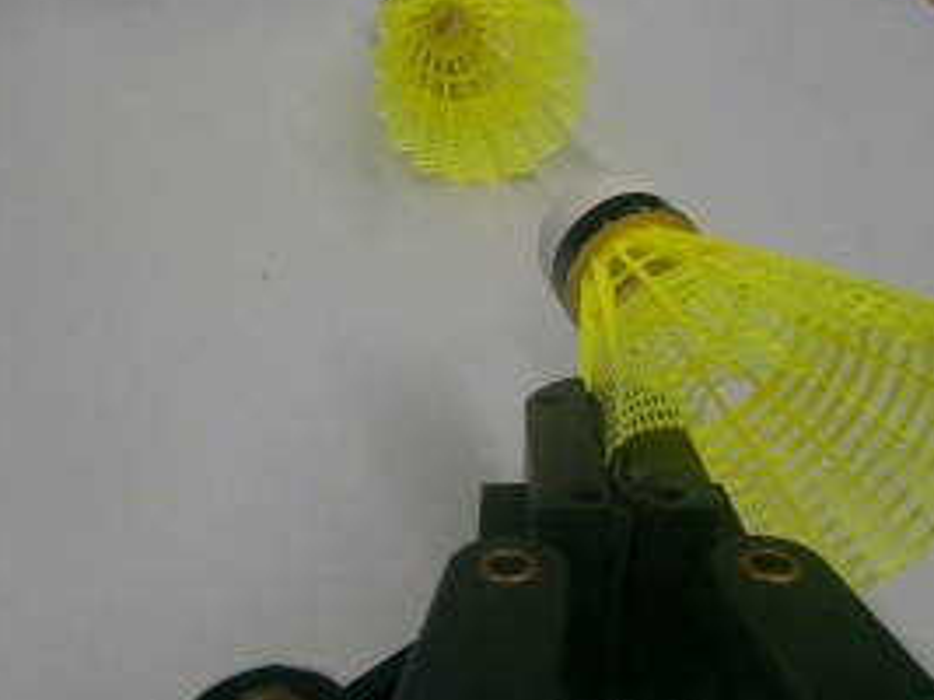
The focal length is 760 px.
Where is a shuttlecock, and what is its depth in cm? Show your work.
Location: (480, 57)
Endpoints: (379, 78), (582, 78)
Span in pixels = 582 - 379 = 203 px
Physical span ≈ 6.5 cm
Distance = focal length · physical span / span in pixels = 760 · 6.5 / 203 = 24.3 cm
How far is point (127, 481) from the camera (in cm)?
16.3
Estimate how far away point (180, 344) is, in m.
0.187
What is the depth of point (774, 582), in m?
0.071
